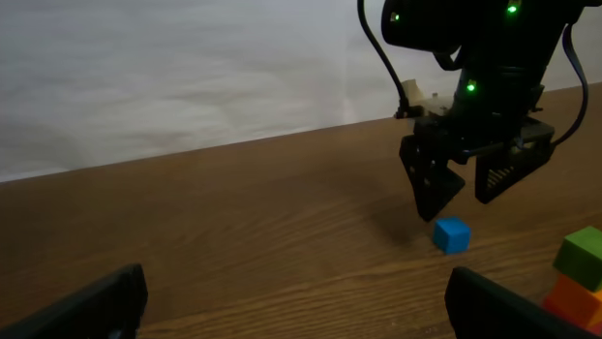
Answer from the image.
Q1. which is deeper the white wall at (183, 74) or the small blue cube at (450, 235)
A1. white wall

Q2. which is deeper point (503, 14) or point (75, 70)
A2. point (75, 70)

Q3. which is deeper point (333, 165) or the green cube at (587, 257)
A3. point (333, 165)

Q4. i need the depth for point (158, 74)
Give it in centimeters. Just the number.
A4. 54.6

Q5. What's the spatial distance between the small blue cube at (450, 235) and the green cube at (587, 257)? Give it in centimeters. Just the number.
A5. 12.0

